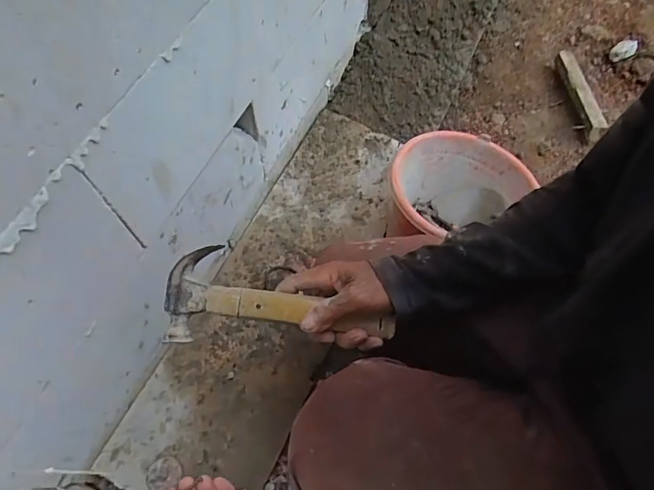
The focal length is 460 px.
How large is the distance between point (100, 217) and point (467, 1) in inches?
46.71

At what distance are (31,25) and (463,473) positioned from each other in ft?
1.488

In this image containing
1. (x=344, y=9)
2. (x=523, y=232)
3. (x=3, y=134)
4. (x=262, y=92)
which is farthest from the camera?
(x=344, y=9)

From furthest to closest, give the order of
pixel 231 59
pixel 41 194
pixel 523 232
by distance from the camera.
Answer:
pixel 231 59 → pixel 523 232 → pixel 41 194

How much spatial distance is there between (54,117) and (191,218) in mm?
298

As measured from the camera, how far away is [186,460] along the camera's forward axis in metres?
0.708

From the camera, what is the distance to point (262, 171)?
2.828ft

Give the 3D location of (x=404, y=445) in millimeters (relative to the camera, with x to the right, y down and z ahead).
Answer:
(53, 138, 313)

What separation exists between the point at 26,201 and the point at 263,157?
482 mm

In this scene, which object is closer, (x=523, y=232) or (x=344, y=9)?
(x=523, y=232)

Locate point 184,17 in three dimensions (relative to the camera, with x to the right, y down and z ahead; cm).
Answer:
(-15.7, -25.1, 50.3)

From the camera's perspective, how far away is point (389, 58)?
1.091 meters

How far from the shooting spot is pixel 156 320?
696 mm

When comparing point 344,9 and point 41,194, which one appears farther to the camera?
point 344,9

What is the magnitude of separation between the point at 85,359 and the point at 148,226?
0.182 m

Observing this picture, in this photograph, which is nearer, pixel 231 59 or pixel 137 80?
pixel 137 80

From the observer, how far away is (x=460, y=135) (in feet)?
2.731

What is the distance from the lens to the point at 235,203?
2.629 feet

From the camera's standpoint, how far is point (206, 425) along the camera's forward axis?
0.730m

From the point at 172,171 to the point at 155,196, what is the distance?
41 mm

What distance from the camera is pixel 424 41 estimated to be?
3.820ft

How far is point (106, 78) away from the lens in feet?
1.436

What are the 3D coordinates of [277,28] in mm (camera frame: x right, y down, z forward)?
(-77, -338, 711)
